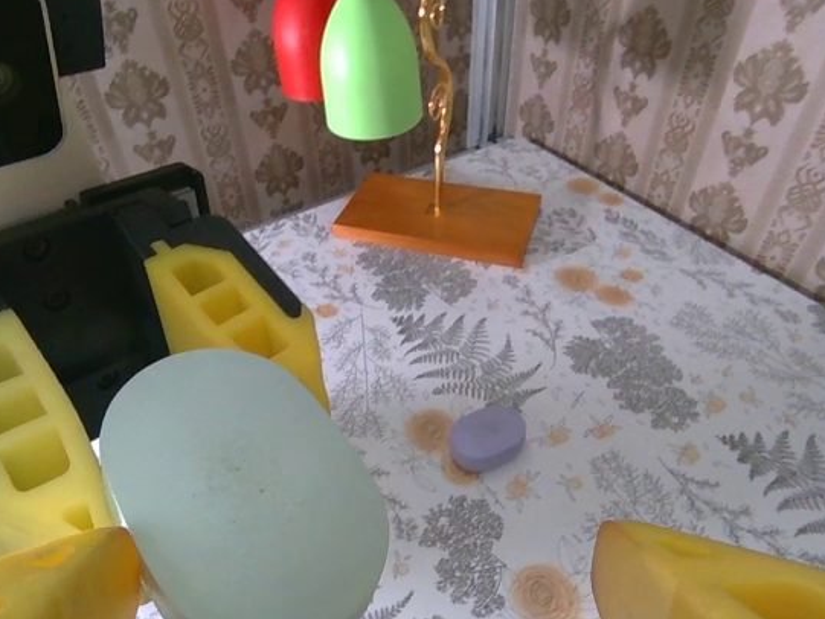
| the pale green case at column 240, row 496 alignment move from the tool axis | 2cm to the left, 1cm up |
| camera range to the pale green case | 10cm |
